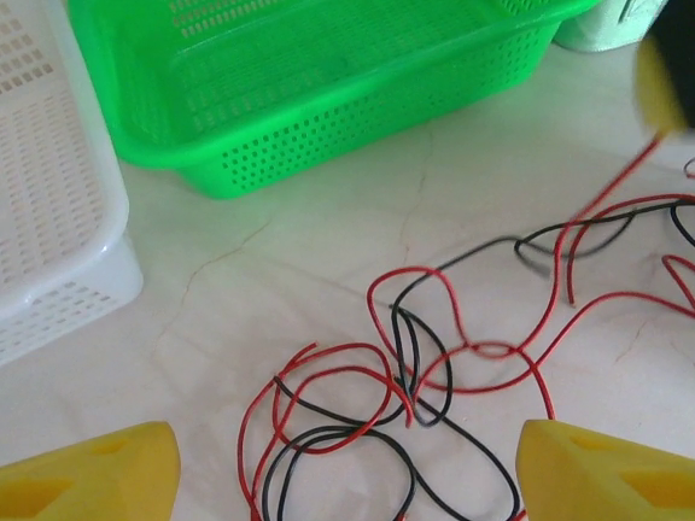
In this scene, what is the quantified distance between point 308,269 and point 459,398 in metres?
0.14

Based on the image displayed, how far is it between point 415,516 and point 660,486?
218 millimetres

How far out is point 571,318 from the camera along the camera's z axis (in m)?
0.30

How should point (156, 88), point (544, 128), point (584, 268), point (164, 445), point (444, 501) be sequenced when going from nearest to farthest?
point (164, 445) < point (444, 501) < point (584, 268) < point (544, 128) < point (156, 88)

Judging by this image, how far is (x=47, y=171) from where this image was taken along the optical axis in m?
0.41

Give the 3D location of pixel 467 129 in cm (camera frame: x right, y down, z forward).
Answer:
(9.7, -10.6, 38.6)

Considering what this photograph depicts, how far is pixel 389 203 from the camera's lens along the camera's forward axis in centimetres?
36.1

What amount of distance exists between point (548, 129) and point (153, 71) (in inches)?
13.54

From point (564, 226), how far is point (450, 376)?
0.451 feet

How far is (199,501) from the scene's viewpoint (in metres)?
0.28

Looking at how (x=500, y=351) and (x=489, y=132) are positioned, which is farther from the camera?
(x=489, y=132)

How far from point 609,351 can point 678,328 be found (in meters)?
0.05

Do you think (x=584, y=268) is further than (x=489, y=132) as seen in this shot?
No

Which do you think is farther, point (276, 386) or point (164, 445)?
point (276, 386)

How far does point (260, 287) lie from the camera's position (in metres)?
0.34

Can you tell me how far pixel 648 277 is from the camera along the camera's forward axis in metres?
0.31

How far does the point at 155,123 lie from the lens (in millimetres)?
372

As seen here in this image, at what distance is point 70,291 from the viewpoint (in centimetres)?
27.7

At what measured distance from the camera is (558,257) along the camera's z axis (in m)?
0.32

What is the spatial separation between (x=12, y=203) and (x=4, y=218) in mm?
16

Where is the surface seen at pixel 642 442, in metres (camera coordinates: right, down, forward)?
(0.166, 0.102, 0.266)

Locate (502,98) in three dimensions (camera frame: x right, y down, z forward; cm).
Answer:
(12.9, -13.5, 39.7)

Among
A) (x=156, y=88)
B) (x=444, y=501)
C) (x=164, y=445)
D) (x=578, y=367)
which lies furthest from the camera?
(x=156, y=88)
